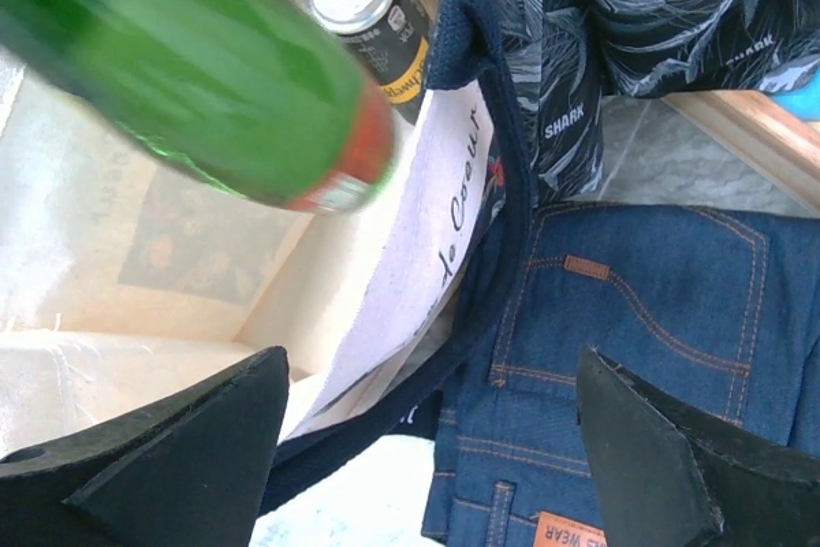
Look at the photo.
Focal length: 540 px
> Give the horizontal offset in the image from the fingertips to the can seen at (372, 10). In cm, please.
3.7 to the left
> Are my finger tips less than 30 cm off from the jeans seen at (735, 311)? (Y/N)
Y
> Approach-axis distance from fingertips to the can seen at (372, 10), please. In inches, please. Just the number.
8.8
